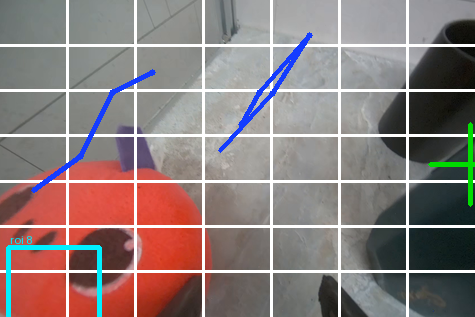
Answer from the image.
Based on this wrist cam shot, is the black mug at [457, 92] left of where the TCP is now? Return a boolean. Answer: False
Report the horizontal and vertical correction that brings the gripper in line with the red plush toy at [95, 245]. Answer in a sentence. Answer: The offset is 0.068 m to the left and 0.029 m up.
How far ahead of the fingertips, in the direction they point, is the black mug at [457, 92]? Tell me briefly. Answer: 0.102 m along the approach axis.
